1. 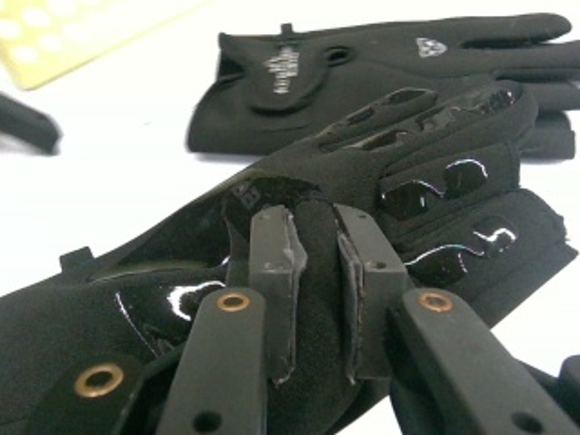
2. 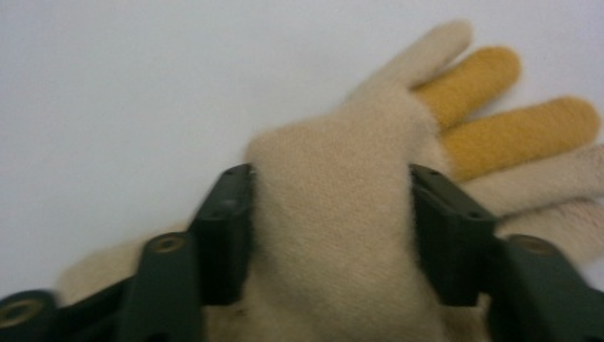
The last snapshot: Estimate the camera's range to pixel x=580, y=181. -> 94 mm.
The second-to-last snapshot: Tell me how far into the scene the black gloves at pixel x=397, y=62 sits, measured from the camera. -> Depth: 196 mm.
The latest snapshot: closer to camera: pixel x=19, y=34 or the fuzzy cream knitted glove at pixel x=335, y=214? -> The fuzzy cream knitted glove at pixel x=335, y=214, I think.
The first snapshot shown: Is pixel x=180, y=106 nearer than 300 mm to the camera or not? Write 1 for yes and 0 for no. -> 1
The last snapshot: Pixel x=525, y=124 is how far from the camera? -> Estimated at 102 mm.
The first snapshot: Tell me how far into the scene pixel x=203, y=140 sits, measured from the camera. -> Depth: 187 mm.
